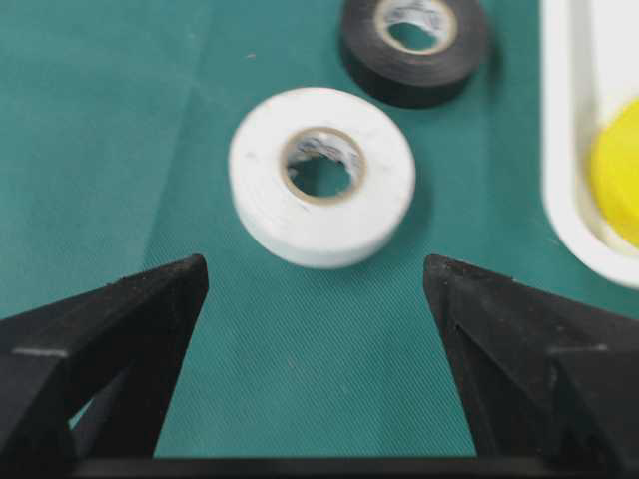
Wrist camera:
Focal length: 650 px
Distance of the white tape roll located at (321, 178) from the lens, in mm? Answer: 284 mm
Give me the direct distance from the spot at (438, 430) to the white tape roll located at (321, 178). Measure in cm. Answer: 11.6 cm
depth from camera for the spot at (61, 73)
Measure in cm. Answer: 29.5 cm
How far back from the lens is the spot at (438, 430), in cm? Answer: 24.6 cm
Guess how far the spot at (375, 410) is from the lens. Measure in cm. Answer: 24.7 cm
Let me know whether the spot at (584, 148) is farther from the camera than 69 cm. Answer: nope
